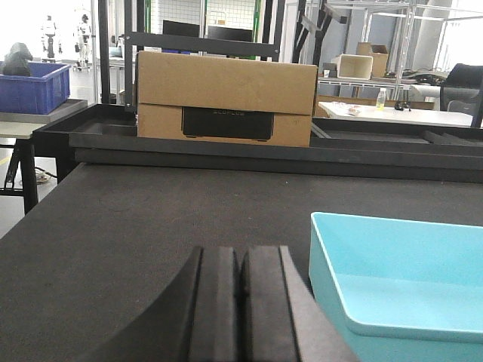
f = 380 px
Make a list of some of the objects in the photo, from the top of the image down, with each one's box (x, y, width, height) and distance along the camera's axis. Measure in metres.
brown cardboard box: [138, 51, 179, 95], 0.976 m
blue plastic crate: [0, 62, 70, 53], 1.466 m
light blue plastic bin: [309, 213, 174, 149], 0.573 m

